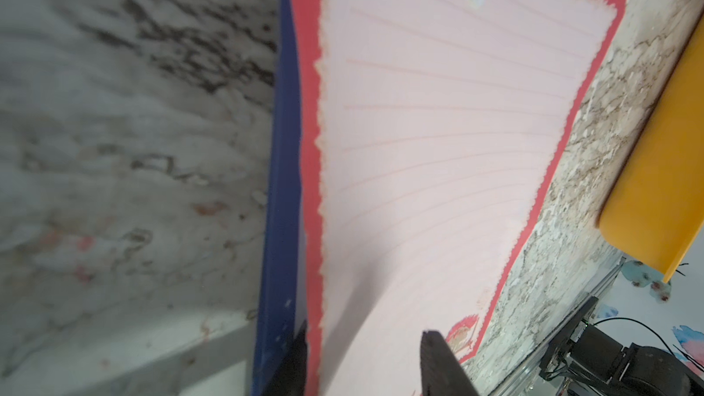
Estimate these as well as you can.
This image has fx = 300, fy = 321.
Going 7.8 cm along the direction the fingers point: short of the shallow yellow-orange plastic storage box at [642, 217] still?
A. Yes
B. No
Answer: A.
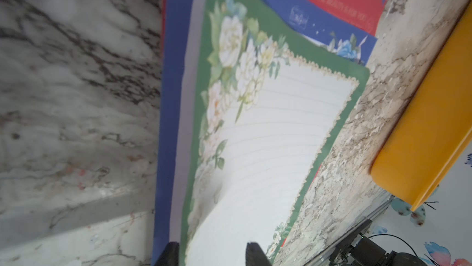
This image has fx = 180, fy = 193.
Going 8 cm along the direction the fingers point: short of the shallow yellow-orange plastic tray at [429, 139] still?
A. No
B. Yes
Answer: B.
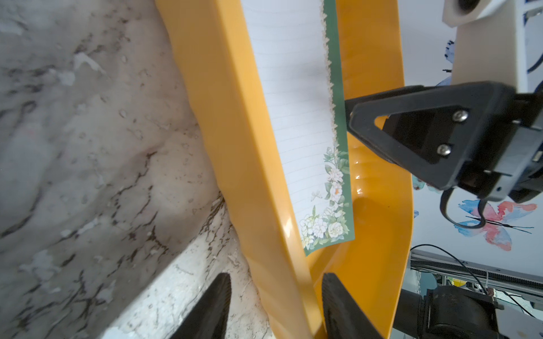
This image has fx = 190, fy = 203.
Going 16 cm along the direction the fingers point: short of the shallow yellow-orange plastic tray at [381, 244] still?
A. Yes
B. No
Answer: B.
